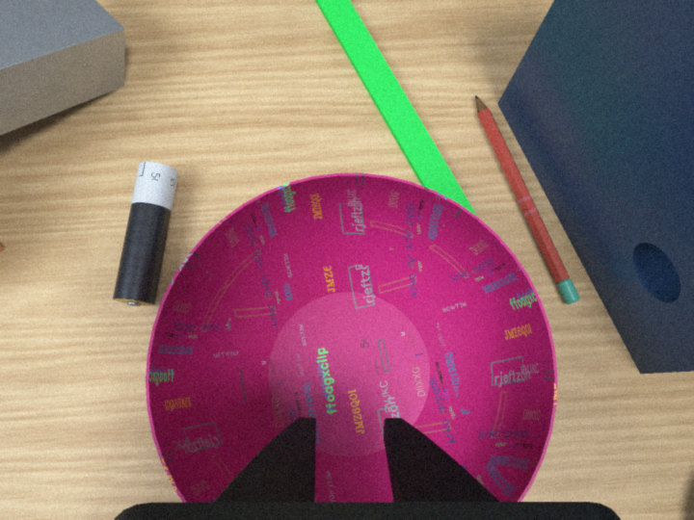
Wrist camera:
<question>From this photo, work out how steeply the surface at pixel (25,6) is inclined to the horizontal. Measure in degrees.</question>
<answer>27</answer>
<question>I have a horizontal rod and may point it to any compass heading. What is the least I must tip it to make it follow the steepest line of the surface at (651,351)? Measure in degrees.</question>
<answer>90</answer>
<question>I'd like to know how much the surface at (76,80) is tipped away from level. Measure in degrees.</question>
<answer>90</answer>
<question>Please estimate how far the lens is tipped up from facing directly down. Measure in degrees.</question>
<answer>13</answer>
